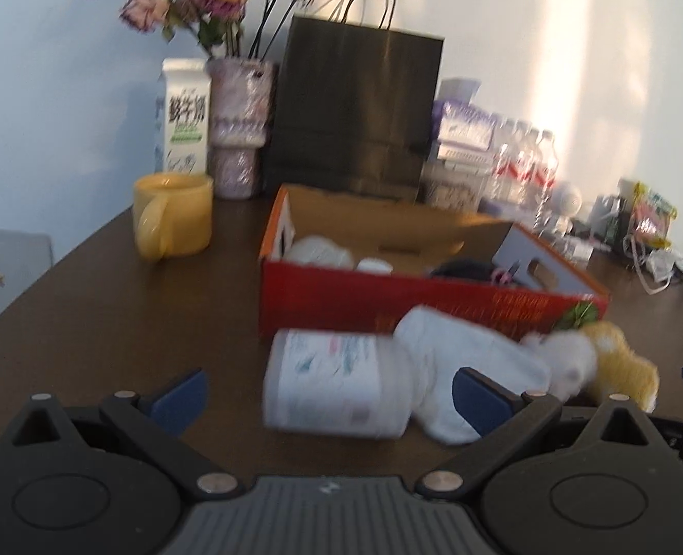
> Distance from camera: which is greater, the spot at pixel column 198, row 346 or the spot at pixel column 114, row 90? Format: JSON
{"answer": "spot at pixel column 114, row 90"}
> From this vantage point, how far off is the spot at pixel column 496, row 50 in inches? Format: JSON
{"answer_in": 24.8}
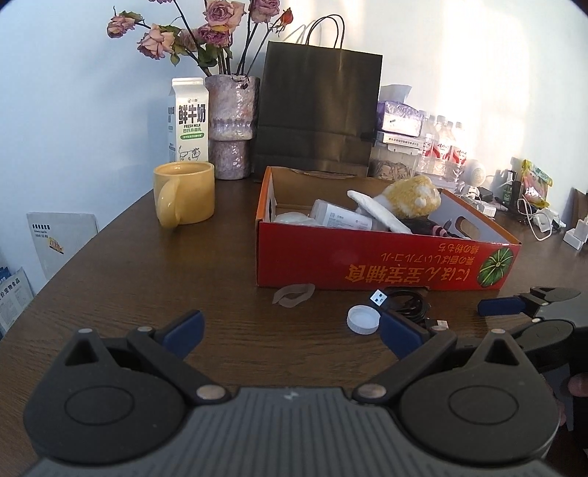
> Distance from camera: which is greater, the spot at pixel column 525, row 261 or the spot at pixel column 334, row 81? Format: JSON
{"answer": "spot at pixel column 334, row 81"}
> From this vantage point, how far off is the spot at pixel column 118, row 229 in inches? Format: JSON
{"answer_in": 13.7}
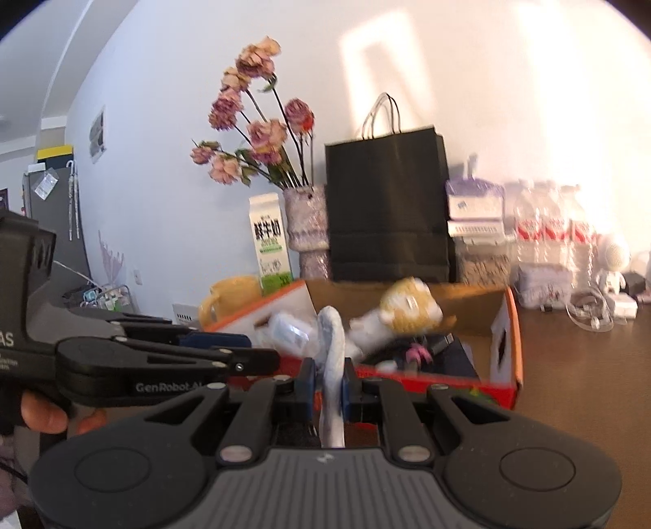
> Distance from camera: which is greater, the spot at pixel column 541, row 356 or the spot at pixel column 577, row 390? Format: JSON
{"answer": "spot at pixel column 541, row 356"}
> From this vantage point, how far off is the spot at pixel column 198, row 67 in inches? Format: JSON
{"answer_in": 33.8}
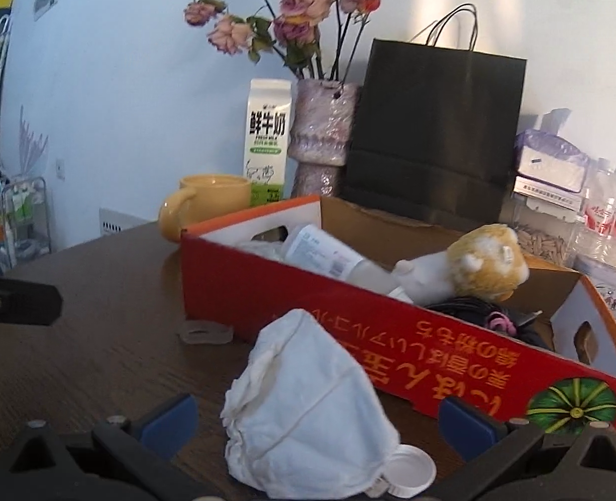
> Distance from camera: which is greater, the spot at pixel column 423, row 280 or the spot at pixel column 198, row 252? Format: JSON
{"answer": "spot at pixel column 423, row 280"}
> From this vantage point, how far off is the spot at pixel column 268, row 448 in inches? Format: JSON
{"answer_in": 5.9}
